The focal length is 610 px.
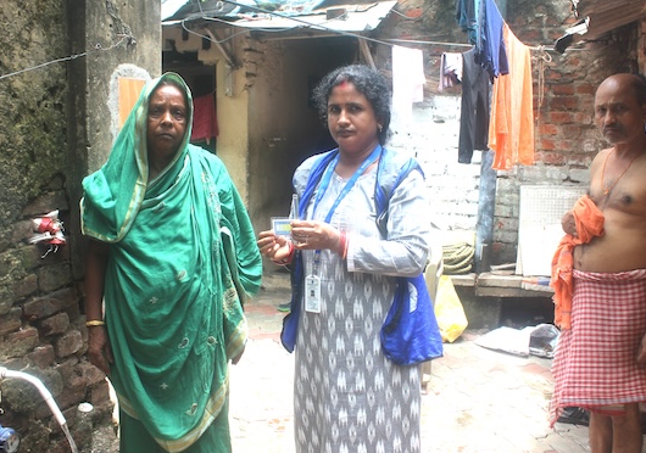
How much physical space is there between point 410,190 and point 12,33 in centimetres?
166

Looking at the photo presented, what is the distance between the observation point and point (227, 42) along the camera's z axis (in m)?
7.15

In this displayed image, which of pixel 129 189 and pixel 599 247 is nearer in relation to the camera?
pixel 129 189

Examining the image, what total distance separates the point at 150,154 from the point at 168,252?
1.34ft

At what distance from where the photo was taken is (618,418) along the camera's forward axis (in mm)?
2655

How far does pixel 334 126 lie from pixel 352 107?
0.32 ft

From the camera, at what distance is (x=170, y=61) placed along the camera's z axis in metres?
8.19

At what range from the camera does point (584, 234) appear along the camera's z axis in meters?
2.71

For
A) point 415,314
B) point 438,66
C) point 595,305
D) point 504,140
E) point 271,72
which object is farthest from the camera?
point 271,72

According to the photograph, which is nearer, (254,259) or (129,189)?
(129,189)

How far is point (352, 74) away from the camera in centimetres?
227

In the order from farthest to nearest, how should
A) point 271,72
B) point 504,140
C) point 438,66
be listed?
point 271,72, point 438,66, point 504,140

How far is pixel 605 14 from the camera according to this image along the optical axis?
4.46 m

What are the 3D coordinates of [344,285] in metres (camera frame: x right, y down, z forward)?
(0.08, 0.22, 2.27)

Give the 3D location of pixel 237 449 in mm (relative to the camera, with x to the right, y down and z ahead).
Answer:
(-503, 1308, 3574)

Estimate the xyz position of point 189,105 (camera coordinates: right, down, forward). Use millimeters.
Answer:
(-535, -486, 2453)

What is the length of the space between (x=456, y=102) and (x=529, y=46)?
0.91 m

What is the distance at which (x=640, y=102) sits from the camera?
8.68 feet

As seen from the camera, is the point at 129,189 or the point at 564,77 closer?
the point at 129,189

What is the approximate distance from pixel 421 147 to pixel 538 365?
8.84 feet

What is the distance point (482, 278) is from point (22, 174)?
4693mm

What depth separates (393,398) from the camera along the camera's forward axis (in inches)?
89.9

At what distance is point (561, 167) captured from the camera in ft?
21.1
